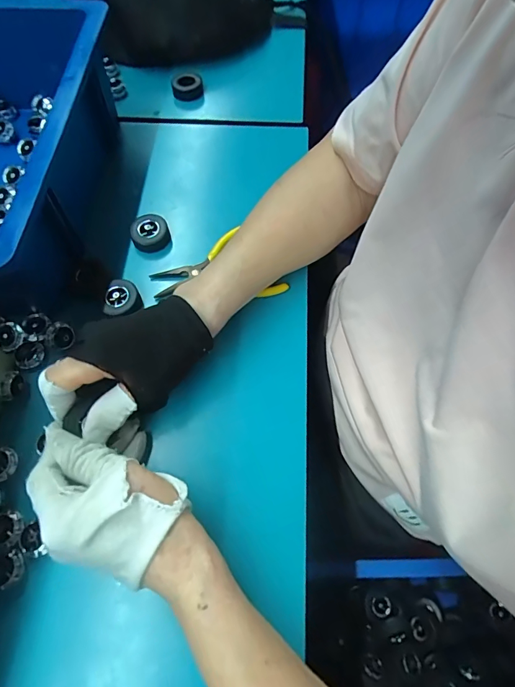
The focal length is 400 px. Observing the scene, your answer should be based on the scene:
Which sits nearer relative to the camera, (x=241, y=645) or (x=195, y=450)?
(x=241, y=645)

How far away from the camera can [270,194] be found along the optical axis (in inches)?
13.81

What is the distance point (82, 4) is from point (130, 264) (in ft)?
0.848

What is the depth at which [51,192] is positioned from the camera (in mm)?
302

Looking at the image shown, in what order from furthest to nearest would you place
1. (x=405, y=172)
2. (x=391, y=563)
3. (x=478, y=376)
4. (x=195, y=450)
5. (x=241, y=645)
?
(x=391, y=563)
(x=195, y=450)
(x=405, y=172)
(x=478, y=376)
(x=241, y=645)

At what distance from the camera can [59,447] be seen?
0.856 ft

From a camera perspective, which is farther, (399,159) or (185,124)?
(185,124)

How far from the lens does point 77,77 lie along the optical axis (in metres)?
0.334

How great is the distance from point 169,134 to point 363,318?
313 millimetres

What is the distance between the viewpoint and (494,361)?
234mm

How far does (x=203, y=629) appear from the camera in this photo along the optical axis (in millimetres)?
221

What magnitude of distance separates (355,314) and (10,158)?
42.0 centimetres

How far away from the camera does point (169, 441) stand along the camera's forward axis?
0.331 metres

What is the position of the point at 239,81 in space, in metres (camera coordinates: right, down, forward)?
(-0.024, -0.343, 0.517)

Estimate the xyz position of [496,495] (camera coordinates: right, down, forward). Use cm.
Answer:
(12.6, 8.0, 22.1)

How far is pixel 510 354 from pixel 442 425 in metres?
0.064

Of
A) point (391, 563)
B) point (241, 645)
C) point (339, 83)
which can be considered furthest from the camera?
point (339, 83)

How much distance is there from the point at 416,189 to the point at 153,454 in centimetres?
27.6

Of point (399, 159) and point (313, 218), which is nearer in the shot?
point (399, 159)

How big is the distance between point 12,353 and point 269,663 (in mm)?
295

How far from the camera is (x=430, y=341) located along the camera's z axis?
30.1 centimetres

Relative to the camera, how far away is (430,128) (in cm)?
24.6

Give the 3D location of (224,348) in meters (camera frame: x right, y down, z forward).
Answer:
(-0.030, 0.004, 0.360)
